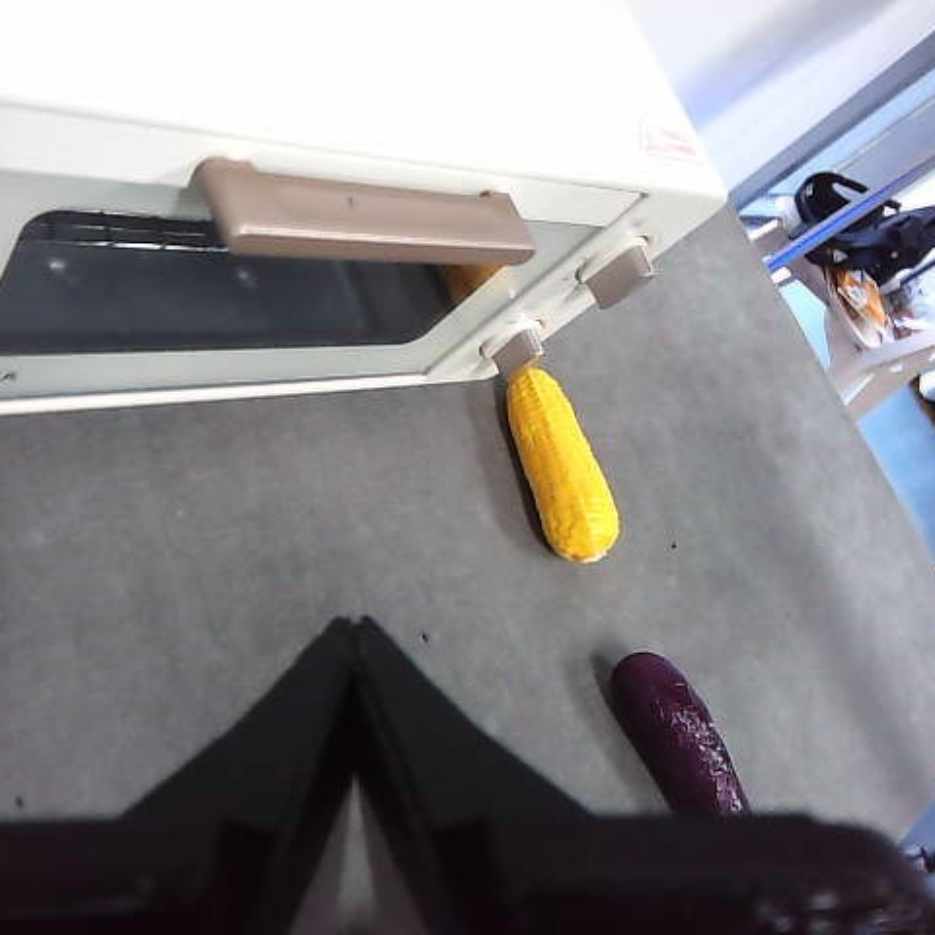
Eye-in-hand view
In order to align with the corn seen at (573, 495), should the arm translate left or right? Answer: right
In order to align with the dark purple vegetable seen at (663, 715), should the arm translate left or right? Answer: right
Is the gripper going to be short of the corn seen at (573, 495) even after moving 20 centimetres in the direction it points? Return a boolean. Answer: true
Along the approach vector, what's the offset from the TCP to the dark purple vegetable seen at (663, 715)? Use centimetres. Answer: 31.2 centimetres
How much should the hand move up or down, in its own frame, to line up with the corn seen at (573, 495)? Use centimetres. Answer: 12.6 centimetres down
